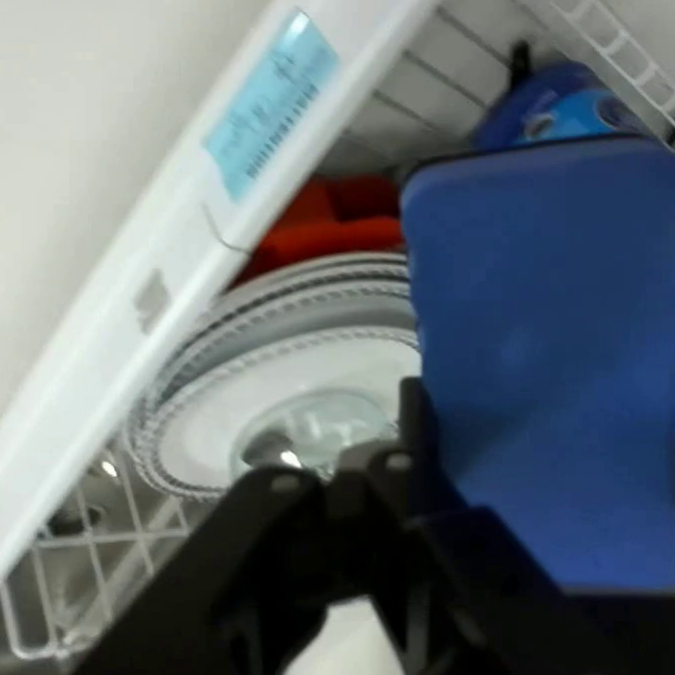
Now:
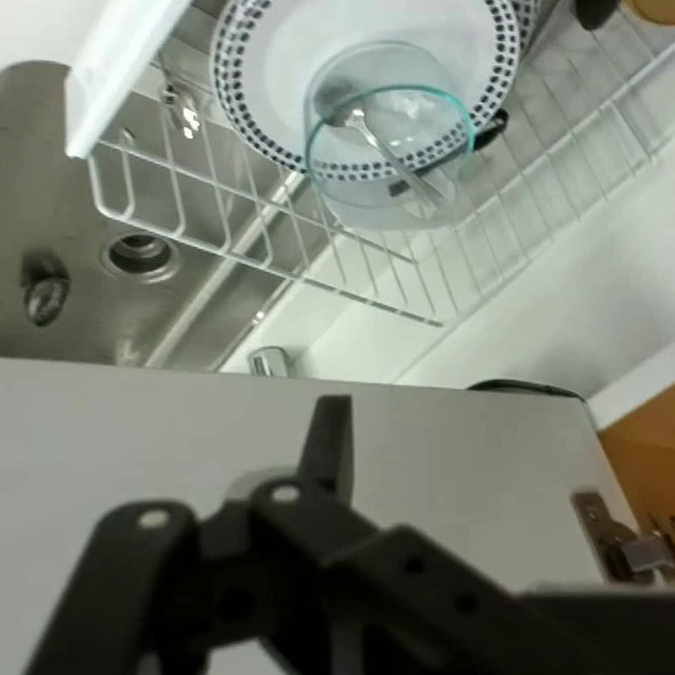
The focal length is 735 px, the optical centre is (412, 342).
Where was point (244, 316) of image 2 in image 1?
hidden
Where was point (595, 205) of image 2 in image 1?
hidden
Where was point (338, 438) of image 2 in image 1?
on the gripper
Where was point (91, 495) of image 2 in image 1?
out of view
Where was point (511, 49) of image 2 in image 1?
hidden
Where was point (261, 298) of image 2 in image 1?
hidden
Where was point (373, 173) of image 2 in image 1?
hidden
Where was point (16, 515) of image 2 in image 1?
out of view
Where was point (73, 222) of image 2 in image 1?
out of view
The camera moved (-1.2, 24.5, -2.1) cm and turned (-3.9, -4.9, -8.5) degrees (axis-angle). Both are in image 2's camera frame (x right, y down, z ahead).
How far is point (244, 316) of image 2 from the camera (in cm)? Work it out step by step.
Match in image 1: hidden, so can't triangulate
Depth by eye ≈ 112.0 cm
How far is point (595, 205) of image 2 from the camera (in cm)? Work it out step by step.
Match in image 1: hidden, so can't triangulate
Depth by eye ≈ 77.7 cm
